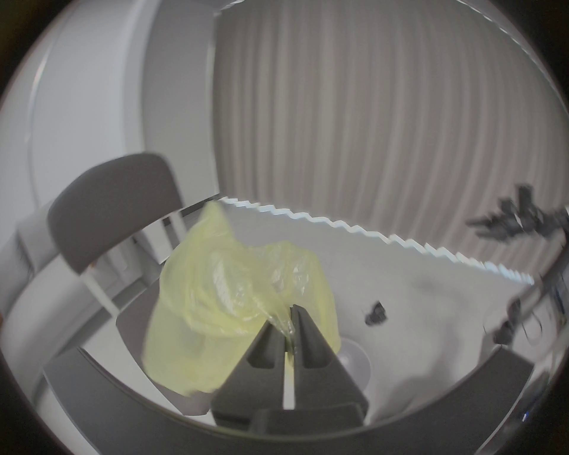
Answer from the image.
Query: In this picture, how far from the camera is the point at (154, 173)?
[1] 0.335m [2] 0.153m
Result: [1] 0.335m
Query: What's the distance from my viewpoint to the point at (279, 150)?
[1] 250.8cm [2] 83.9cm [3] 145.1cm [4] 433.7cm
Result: [3] 145.1cm
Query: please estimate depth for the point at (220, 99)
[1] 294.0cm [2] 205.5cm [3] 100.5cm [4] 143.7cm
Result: [4] 143.7cm
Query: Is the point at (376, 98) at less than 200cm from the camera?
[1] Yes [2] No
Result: [1] Yes
